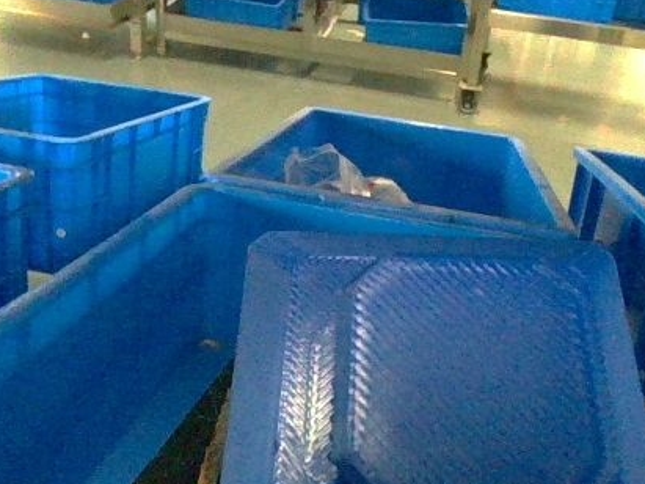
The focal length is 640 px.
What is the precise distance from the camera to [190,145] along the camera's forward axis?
100.4 cm

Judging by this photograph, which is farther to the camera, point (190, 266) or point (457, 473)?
point (190, 266)

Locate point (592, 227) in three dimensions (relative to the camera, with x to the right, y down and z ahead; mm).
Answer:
(371, -21, 852)

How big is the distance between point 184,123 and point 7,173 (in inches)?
16.16

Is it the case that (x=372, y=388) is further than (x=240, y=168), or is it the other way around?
(x=240, y=168)

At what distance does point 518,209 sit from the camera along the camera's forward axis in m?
0.782

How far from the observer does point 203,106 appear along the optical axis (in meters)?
1.029

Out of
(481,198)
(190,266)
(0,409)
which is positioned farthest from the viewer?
(481,198)

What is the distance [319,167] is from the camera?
2.598ft

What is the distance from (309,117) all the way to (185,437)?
931mm

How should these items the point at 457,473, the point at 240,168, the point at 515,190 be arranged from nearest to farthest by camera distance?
the point at 457,473, the point at 240,168, the point at 515,190

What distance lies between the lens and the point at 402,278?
2.64 inches

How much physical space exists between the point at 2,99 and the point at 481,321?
1080mm

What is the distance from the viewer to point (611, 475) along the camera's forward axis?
0.060 metres

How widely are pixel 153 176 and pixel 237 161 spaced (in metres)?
0.266

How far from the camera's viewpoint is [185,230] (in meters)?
0.542

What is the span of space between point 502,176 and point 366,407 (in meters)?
0.949

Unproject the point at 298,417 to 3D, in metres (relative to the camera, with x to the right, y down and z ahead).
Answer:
(-0.002, 0.017, 0.064)

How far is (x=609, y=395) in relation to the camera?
6.3cm

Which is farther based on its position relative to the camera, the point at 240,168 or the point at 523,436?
the point at 240,168

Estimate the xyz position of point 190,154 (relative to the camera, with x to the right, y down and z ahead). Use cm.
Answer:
(-20.6, -13.8, 101.1)

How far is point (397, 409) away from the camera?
6.2cm
